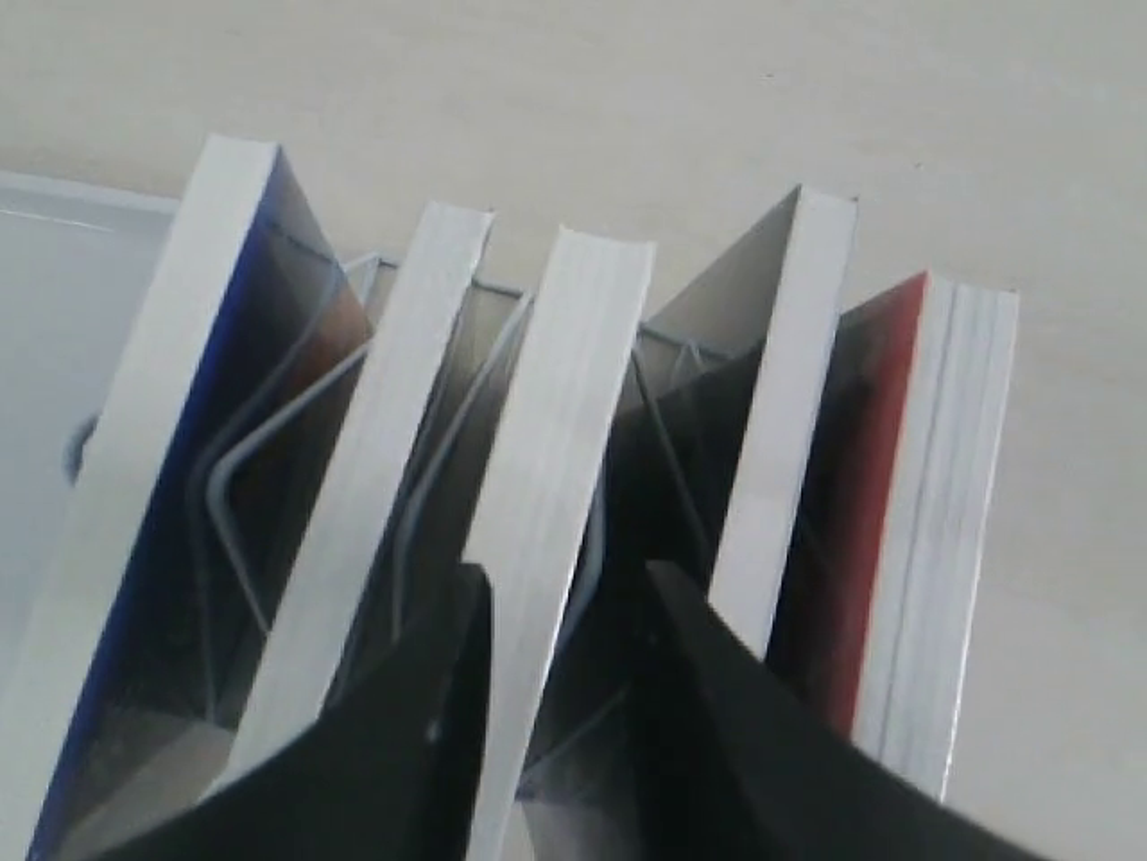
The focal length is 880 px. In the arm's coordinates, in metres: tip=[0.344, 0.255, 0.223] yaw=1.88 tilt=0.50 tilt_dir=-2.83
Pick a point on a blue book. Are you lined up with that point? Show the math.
Blue book: pixel (162, 451)
Where the gripper would land: (565, 617)
Offset right in the picture ≈ -0.065 m
Offset up in the picture ≈ 0.025 m
Picture right, in the arm's axes = (cos(yaw), sin(yaw)) = (cos(1.88), sin(1.88)) = (-0.304, 0.953)
Picture up, in the arm's axes = (-sin(yaw), cos(yaw)) = (-0.953, -0.304)
Move = offset right × picture right + offset up × picture up = -0.065 × (-0.304, 0.953) + 0.025 × (-0.953, -0.304) = (-0.004, -0.070) m
Target = tip + move = (0.344, 0.255) + (-0.004, -0.070) = (0.340, 0.185) m
Length of the move = √((-0.004)² + (-0.070)²) = 0.070 m
Lined up (within 0.02 m)? 0.070 ≥ 0.02, so no
